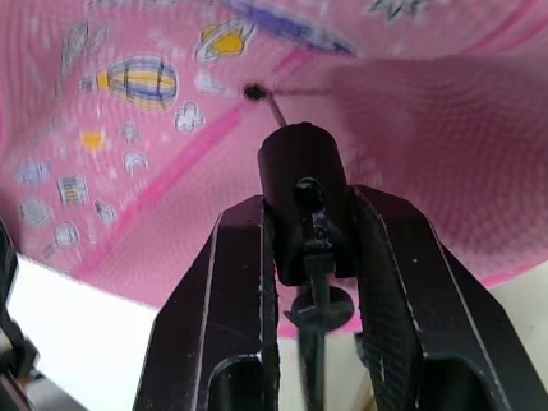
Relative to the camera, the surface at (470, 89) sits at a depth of 88 mm.
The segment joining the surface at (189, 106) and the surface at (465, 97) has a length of 67 mm.
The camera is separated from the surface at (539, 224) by 92 mm.
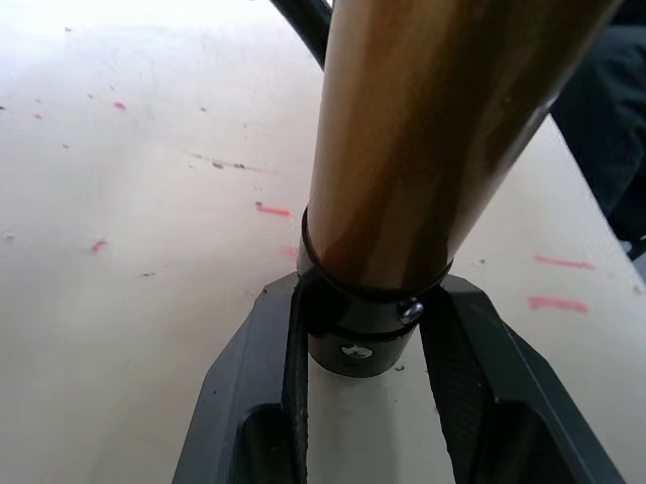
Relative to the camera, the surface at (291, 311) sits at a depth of 75 mm.
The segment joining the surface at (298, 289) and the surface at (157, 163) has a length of 87 mm.
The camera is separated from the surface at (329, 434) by 89 mm.
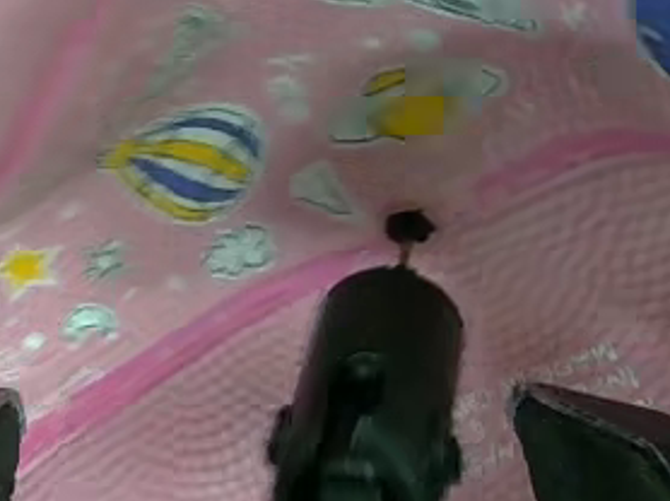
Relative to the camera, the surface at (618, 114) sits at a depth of 120 mm.
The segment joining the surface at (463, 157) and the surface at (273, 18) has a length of 33 mm.
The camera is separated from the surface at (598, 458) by 88 mm.
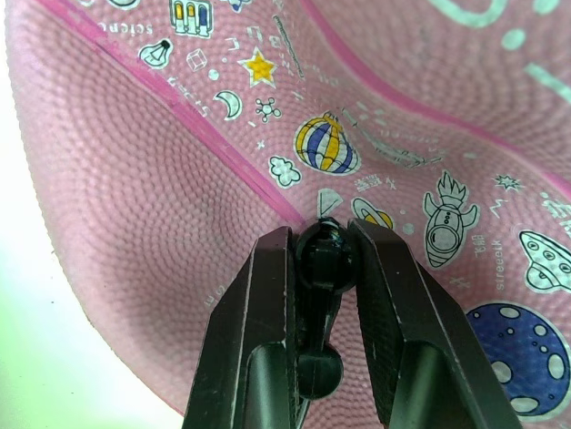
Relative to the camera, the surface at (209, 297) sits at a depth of 91 mm.
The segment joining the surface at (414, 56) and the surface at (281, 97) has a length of 41 mm.
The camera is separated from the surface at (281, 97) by 94 mm.
